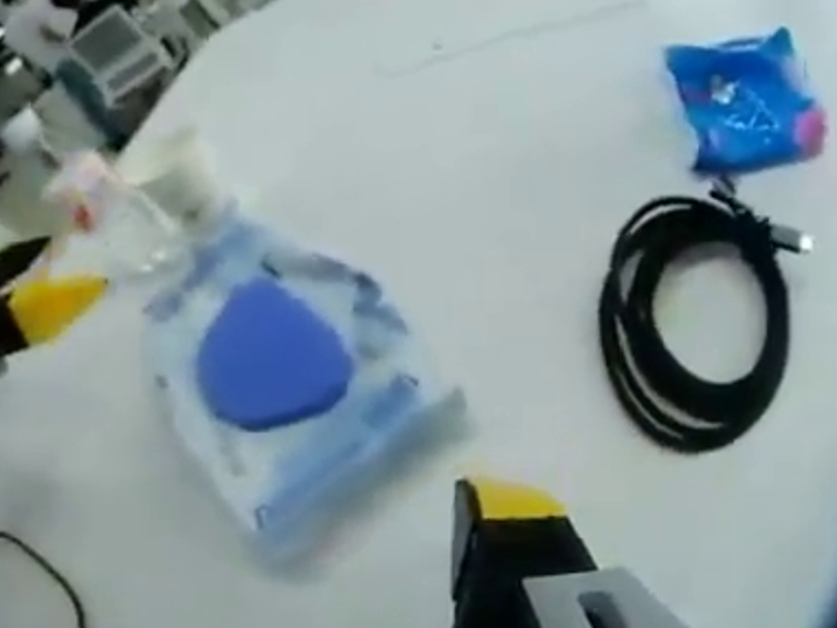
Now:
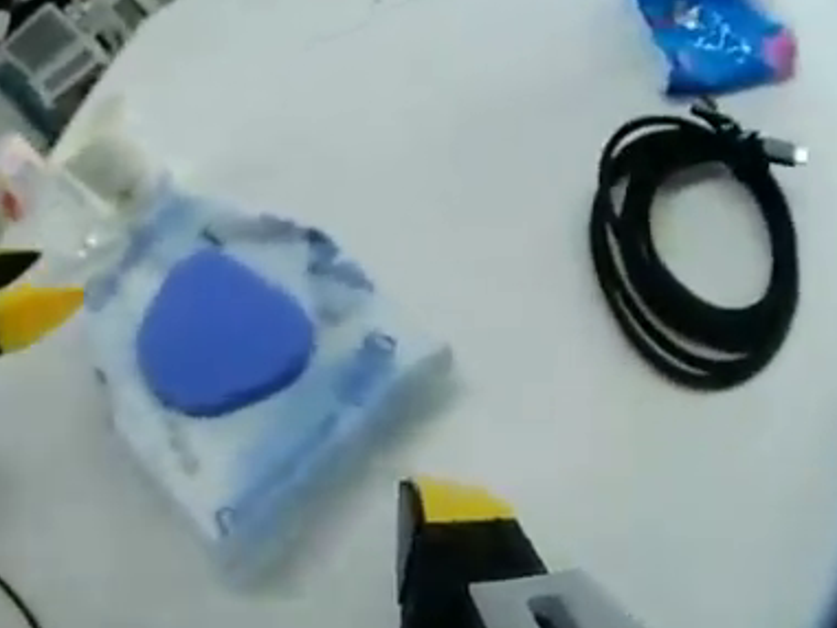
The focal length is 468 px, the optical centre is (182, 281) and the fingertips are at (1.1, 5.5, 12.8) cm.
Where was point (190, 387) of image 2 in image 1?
[240, 401]
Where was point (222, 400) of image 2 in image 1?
[268, 416]
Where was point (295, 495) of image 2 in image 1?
[322, 502]
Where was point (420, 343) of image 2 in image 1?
[436, 385]
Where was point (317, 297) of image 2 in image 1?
[358, 334]
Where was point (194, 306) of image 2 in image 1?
[250, 329]
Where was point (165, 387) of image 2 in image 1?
[219, 399]
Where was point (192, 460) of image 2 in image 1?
[238, 464]
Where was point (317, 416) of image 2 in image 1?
[347, 438]
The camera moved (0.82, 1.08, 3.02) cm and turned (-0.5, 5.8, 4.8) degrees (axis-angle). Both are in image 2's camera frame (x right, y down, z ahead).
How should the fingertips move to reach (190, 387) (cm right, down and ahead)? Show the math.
Same point in image 1: (240, 401)
Lens distortion: too large to triangulate
Depth ≈ 20.2 cm
Right of the camera = (x - centre x) × depth / focal length = (190 - 182) × 20.2 / 468 = 0.3 cm
Down from the camera = (y - centre y) × depth / focal length = (387 - 281) × 20.2 / 468 = 4.6 cm
Offset = (right, down, depth) - fingertips = (0.3, 4.6, 20.2) - (1.1, 5.5, 12.8) = (-0.8, -0.9, 7.4) cm
Would closing now pinch that exact spot? no
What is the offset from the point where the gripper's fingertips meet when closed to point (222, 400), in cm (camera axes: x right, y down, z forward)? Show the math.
Same point in image 1: (268, 416)
Lens distortion: small
Without the rotation = (268, 416) rotated by (0.5, -5.8, -4.8) degrees = (230, 404)
Shift in x = 230 - 222 = 8 px, too small to triangulate
Depth ≈ 18.7 cm
Right of the camera ≈ 1.7 cm
Down from the camera ≈ 4.9 cm
Offset = (right, down, depth) - fingertips = (1.7, 4.9, 18.7) - (1.1, 5.5, 12.8) = (0.6, -0.6, 5.9) cm
Would closing now pinch that exact spot? no
